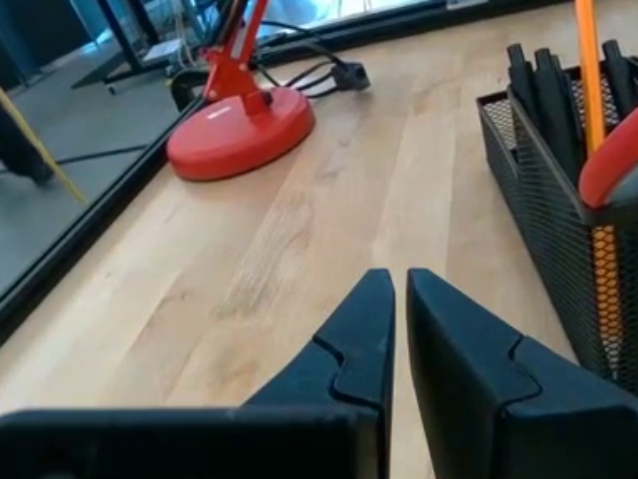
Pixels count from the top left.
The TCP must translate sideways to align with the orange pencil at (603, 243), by 7.1 cm to the right.
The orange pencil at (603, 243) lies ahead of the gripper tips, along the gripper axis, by 5.6 cm.
